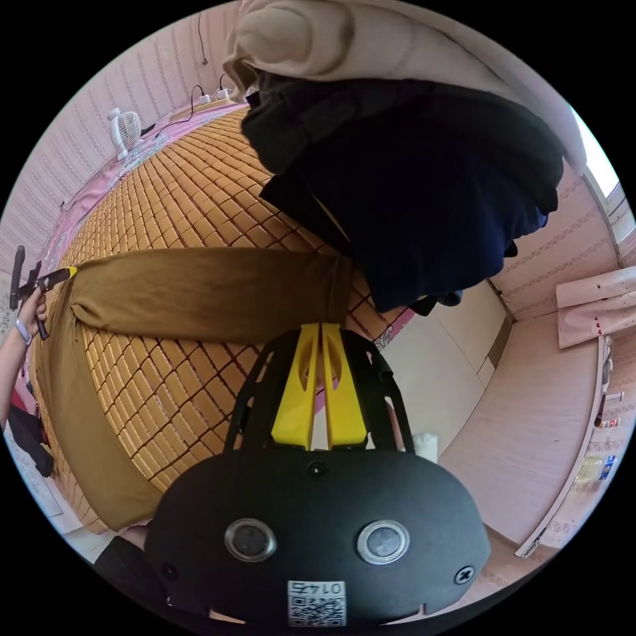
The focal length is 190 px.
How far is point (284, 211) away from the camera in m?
0.214

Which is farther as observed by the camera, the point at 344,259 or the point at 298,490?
the point at 344,259

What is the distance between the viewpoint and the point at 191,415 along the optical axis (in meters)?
0.177

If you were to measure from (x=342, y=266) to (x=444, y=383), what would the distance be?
1077 millimetres

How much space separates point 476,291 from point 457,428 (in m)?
0.938

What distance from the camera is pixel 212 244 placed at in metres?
0.215

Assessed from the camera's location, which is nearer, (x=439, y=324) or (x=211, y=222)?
(x=211, y=222)

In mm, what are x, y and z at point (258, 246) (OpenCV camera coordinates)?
(-76, -98, 216)

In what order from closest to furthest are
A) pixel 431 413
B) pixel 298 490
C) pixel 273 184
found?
1. pixel 298 490
2. pixel 273 184
3. pixel 431 413

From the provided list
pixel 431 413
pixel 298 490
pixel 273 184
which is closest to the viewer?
pixel 298 490

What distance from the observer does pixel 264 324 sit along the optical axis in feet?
0.646

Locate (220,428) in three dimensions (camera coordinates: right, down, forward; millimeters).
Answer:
(-112, 118, 174)

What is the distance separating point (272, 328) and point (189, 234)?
0.199m

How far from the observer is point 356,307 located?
0.688 feet

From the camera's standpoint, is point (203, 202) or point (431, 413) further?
point (431, 413)

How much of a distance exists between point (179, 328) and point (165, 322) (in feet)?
0.089

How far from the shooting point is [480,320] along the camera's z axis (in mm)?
994

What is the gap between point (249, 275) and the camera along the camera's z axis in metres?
0.206

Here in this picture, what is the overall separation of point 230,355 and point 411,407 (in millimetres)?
1002

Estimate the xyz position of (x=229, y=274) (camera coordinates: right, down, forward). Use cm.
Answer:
(-10.8, -6.0, 20.5)

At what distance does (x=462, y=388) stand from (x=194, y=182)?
1481 millimetres

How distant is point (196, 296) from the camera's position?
0.199 metres

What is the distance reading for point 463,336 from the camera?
0.962 meters
